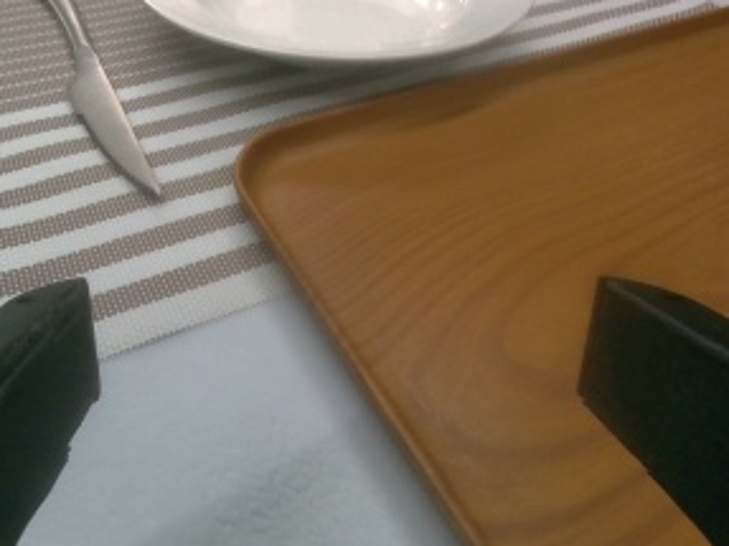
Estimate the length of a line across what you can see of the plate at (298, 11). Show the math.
True size ≈ 16.9 cm
Edge pixels: (161, 12), (524, 12)
Apparent size = 524 - 161 = 363 px
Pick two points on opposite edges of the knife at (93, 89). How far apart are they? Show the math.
True size ≈ 2.1 cm
Edge pixels: (70, 101), (109, 82)
Apparent size = √((109 - 70)² + (101 - 82)²) = 43 px
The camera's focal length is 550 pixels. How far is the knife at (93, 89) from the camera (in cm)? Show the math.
Distance = focal length × true size / apparent size = 550 × 2.1 / 43 = 26.9 cm
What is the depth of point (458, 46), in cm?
23.5
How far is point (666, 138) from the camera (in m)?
0.25
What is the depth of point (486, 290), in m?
0.18
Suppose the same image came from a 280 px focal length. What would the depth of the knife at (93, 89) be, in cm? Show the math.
Distance = focal length × true size / apparent size = 280 × 2.1 / 43 = 13.7 cm
